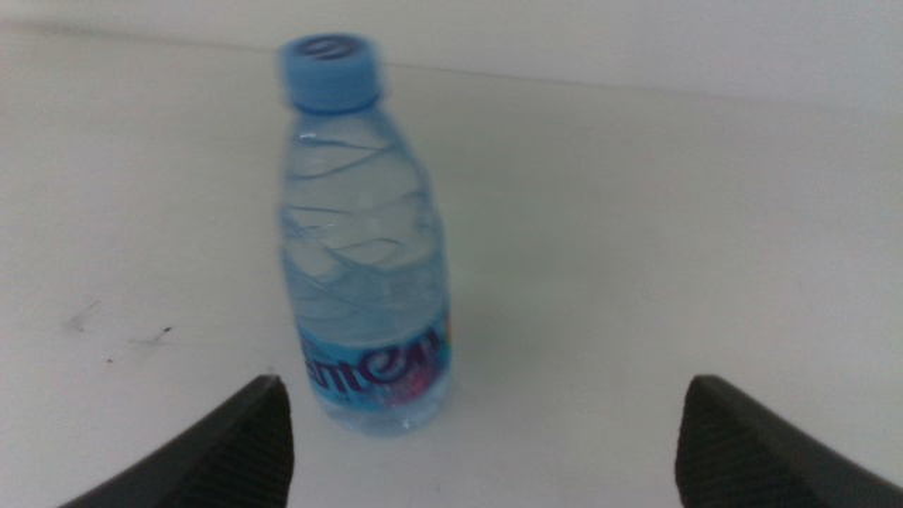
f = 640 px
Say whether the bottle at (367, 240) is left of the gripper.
yes
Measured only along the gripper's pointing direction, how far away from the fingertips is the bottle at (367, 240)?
105 millimetres
